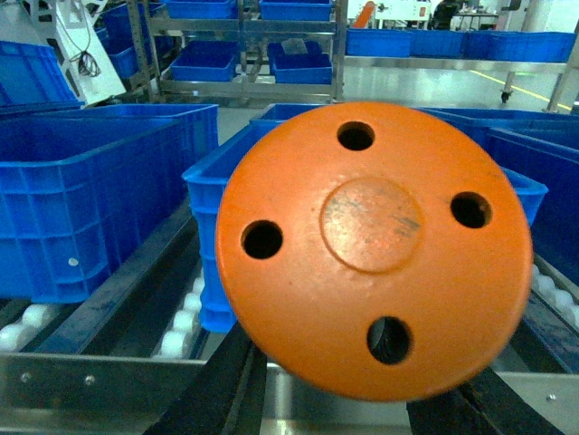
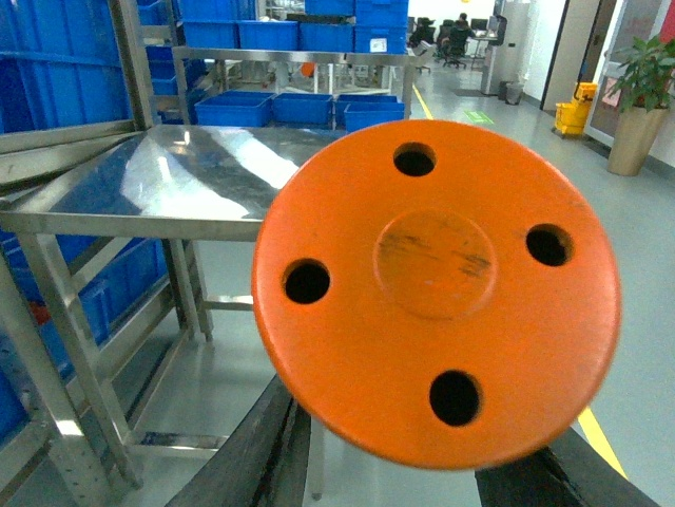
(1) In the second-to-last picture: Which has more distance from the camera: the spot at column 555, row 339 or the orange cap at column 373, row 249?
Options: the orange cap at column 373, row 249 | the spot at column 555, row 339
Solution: the spot at column 555, row 339
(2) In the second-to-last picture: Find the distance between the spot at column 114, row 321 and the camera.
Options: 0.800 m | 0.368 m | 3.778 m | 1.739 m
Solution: 0.368 m
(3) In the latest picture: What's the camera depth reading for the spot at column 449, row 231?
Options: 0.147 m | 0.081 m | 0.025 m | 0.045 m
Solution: 0.081 m
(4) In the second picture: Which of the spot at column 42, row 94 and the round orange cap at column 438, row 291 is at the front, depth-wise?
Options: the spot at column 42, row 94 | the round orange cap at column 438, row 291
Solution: the round orange cap at column 438, row 291
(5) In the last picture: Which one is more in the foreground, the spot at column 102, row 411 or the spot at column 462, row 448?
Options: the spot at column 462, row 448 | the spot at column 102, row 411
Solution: the spot at column 462, row 448
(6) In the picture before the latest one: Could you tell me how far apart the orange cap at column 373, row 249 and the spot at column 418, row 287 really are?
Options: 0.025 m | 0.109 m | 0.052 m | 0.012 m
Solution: 0.012 m
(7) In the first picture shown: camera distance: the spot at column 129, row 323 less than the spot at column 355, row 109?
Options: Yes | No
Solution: No
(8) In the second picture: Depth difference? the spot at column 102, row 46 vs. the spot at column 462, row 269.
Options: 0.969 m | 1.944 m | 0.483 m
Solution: 0.969 m
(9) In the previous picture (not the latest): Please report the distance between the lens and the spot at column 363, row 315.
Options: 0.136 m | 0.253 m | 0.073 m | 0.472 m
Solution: 0.073 m
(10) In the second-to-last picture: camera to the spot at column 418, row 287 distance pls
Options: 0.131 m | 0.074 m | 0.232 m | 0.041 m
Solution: 0.074 m
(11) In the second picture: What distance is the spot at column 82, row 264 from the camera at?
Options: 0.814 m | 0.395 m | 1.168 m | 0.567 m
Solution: 0.814 m
